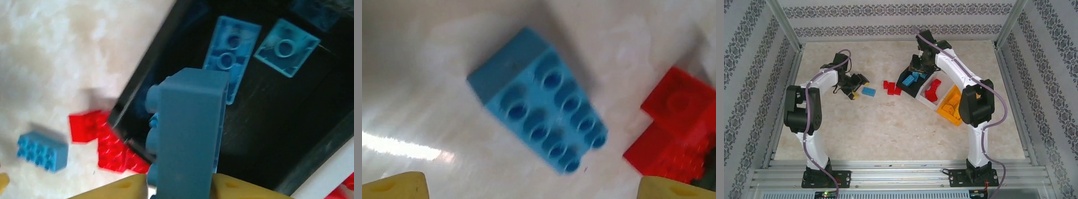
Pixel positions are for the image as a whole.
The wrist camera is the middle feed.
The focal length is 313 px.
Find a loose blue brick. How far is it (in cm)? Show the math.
Position in the image: (537, 98)
Endpoints: (512, 131), (574, 78)
Span in pixels = sqrt((574 - 512)^2 + (131 - 78)^2) = 82 px
Physical span ≈ 3.0 cm
Distance from the camera = focal length * physical span / span in pixels = 313 * 3.0 / 82 = 11.5 cm
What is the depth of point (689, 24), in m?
0.169
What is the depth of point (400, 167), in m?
0.124
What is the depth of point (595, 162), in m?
0.191
